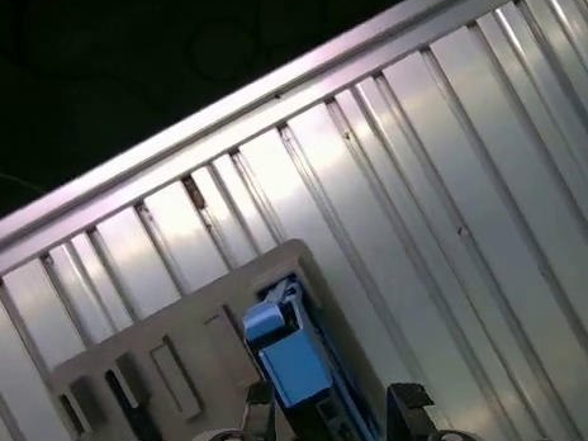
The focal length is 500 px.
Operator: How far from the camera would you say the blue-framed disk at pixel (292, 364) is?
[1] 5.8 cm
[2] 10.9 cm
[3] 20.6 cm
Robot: [3] 20.6 cm
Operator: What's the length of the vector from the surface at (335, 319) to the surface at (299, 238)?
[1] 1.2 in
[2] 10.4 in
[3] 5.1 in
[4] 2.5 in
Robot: [4] 2.5 in
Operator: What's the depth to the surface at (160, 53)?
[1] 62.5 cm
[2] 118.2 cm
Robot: [2] 118.2 cm
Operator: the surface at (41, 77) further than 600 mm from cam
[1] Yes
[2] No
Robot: [1] Yes
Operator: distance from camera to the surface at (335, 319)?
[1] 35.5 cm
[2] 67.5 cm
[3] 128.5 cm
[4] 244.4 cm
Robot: [1] 35.5 cm
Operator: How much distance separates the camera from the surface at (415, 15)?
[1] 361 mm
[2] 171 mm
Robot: [1] 361 mm
